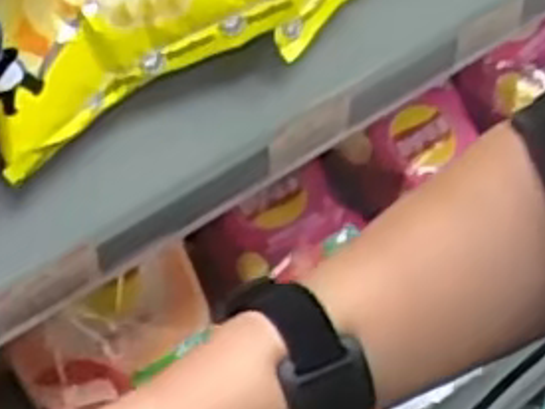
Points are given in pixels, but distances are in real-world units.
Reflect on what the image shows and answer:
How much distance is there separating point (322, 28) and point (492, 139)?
0.562ft

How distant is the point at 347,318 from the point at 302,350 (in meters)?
0.029

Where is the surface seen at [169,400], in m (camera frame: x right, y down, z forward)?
(-0.038, 0.072, 0.425)

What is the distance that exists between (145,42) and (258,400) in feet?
0.727

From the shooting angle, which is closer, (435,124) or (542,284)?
(542,284)

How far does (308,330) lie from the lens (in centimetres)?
44.6

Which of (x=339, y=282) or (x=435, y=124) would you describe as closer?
(x=339, y=282)

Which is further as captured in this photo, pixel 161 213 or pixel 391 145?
pixel 391 145

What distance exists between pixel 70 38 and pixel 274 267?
0.314 metres

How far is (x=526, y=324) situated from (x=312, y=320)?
0.092 meters

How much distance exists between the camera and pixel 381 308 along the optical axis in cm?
46.1

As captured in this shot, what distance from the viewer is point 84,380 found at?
0.727m

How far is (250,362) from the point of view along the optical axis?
0.433 meters

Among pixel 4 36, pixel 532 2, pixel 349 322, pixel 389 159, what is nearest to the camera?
pixel 349 322

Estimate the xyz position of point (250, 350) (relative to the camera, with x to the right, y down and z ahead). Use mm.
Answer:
(-8, 56, 438)

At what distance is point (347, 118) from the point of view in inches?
24.88

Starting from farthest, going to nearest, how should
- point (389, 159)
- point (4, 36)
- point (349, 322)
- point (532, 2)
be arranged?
point (389, 159) → point (532, 2) → point (4, 36) → point (349, 322)

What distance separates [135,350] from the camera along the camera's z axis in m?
0.728

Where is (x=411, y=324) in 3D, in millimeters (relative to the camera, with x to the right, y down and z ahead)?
(57, 50, 463)

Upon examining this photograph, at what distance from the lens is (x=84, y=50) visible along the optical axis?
1.830ft

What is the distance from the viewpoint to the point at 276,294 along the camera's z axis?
46.2 centimetres

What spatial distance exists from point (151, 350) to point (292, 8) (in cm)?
25.3

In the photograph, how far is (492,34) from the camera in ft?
2.232
